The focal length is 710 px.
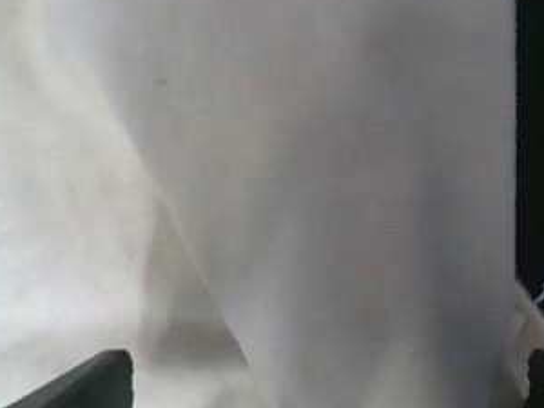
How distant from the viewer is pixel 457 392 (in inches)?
5.16

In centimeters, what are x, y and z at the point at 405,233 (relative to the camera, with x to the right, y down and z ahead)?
(2.5, 0.5, 13.0)

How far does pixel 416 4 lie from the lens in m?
0.125

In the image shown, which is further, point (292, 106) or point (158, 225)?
point (158, 225)

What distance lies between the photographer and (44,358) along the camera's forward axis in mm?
175

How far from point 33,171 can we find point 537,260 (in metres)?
0.113

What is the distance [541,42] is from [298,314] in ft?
0.233

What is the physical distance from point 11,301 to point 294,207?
79mm

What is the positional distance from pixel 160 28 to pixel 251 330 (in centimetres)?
6.2

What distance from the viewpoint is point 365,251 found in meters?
0.133

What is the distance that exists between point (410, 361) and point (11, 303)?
0.098 meters

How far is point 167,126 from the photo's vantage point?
0.145 metres

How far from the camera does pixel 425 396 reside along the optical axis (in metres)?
0.132

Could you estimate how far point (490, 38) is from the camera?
124 mm

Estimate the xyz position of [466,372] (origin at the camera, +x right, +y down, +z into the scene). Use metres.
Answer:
(0.037, 0.032, 0.131)

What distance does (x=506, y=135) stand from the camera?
0.416 ft

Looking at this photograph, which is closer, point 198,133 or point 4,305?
point 198,133

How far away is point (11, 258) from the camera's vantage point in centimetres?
17.1

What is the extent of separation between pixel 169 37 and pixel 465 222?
2.61 inches

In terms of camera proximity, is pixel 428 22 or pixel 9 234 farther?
pixel 9 234

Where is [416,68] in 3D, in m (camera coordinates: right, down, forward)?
(0.026, -0.024, 0.126)
